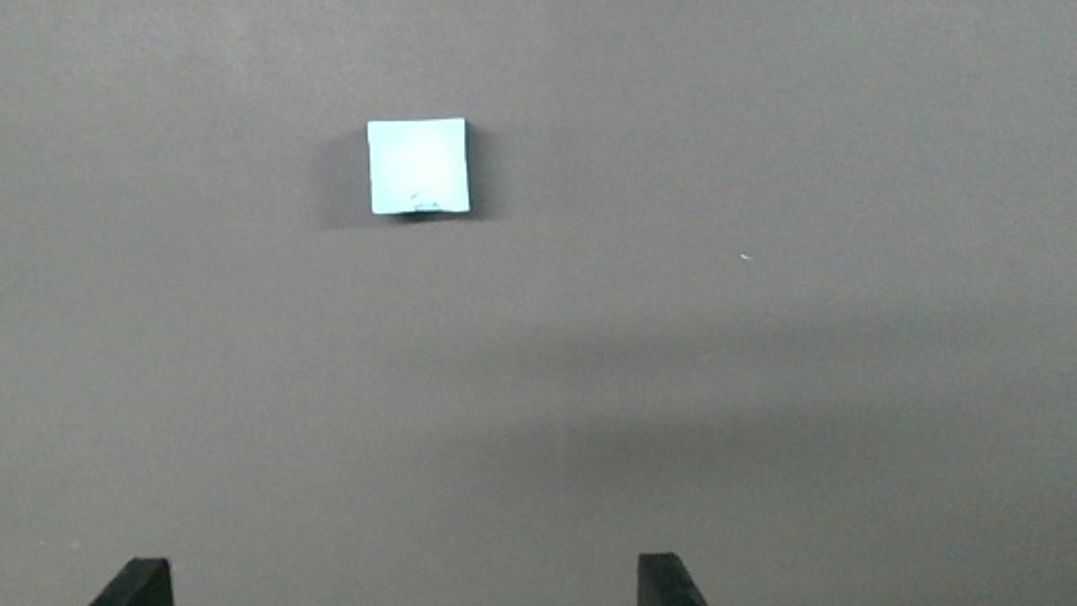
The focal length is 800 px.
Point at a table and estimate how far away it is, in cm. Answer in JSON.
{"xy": [864, 114], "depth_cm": 55.0}
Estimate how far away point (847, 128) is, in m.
0.552
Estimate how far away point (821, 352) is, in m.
0.585
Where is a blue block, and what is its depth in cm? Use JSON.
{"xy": [418, 167], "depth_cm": 50.6}
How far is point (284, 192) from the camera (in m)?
0.560
